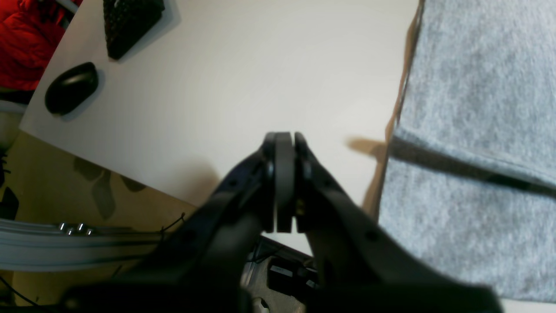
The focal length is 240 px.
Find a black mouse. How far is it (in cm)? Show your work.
Location: (71, 86)
Opposite edges: (60, 75), (83, 101)
Span in pixels = sqrt((83 - 60)**2 + (101 - 75)**2) = 35 px
True span ~ 6.5 cm
Distance = focal length * true span / span in pixels = 240 * 6.5 / 35 = 44.6 cm
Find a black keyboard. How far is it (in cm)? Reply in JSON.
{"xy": [130, 21], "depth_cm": 37.6}
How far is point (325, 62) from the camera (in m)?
0.240
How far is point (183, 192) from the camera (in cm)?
27.0
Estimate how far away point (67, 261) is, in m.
0.404
